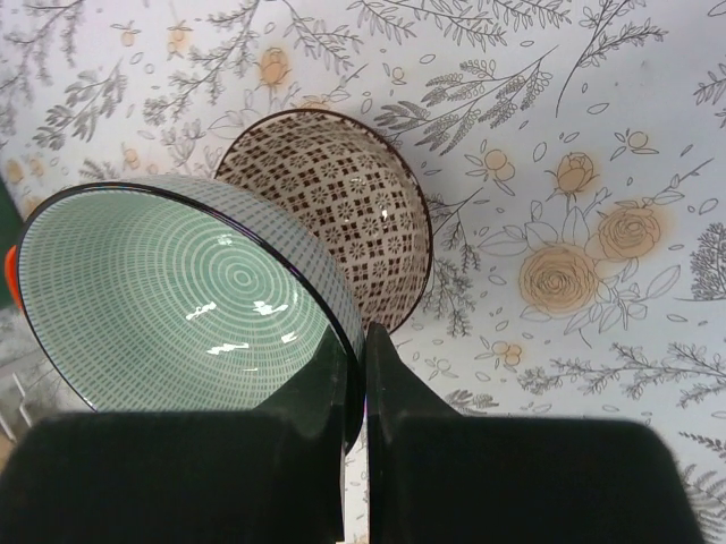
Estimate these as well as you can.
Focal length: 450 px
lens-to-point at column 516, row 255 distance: 9.4 inches
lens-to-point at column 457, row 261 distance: 9.9 inches
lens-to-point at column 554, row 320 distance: 9.6 inches
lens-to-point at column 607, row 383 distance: 9.6 inches
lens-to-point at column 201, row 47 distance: 10.3 inches
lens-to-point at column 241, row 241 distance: 6.1 inches
